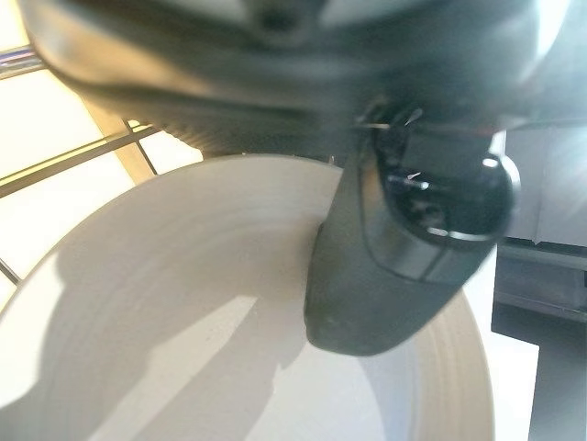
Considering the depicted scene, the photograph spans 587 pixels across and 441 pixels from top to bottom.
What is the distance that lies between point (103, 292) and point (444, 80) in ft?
0.36

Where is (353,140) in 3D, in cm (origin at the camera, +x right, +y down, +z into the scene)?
(1.3, -2.5, 7.5)

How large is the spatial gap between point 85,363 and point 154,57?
0.284ft

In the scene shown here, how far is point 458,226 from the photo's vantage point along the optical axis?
0.147 ft

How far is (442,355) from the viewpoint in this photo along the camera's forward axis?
111 millimetres

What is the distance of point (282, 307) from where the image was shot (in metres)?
0.11

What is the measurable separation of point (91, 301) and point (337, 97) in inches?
3.65

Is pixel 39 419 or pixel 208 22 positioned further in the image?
pixel 39 419

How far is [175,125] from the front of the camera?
2.50 inches

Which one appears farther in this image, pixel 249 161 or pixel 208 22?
pixel 249 161

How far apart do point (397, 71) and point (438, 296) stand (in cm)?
5.4

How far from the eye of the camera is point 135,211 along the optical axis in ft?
0.29

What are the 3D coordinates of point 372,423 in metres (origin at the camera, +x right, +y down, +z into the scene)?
(0.027, 0.077, 0.115)

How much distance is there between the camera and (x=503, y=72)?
47 millimetres

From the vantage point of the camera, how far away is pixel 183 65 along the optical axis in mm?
46

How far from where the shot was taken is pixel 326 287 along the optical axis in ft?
0.26

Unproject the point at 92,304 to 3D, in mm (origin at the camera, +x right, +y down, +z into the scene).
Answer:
(-64, 21, 84)

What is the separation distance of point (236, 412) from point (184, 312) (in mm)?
46

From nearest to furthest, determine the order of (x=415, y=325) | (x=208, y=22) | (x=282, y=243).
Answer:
(x=208, y=22)
(x=415, y=325)
(x=282, y=243)

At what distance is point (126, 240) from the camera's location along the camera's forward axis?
0.293 ft

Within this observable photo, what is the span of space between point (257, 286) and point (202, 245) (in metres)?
0.03

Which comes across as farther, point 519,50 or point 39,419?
point 39,419

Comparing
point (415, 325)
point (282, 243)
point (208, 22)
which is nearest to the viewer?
point (208, 22)
